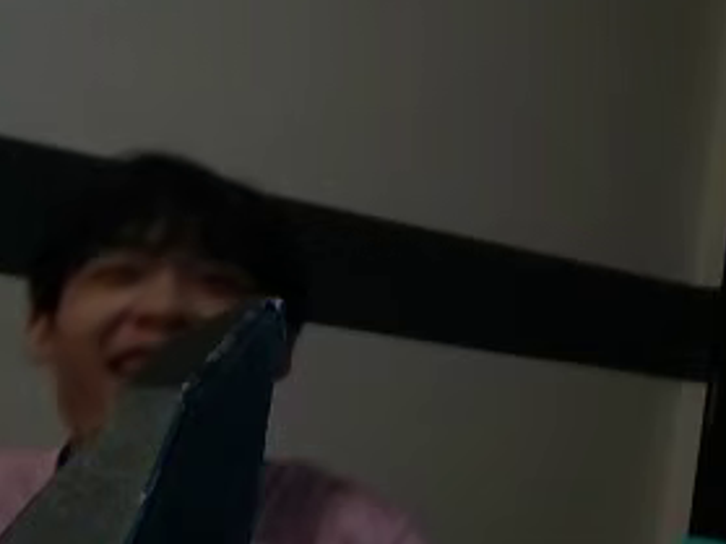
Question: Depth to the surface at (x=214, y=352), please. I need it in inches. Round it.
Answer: 4 inches

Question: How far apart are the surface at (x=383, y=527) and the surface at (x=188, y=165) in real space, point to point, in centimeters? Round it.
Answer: 34 centimeters

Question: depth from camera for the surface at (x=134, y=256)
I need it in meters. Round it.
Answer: 0.81 meters

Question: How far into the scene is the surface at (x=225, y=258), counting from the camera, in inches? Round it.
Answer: 32 inches

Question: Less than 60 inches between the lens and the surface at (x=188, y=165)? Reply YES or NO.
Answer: YES

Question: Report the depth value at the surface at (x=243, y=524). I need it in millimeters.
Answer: 95 millimeters

